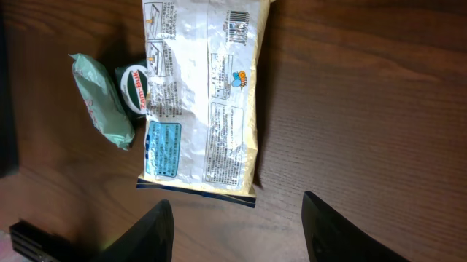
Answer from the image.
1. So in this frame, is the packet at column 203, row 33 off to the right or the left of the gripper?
Left
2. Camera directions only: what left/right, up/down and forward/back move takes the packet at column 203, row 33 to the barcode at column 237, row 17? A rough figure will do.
3 cm to the right / 1 cm up / 1 cm back
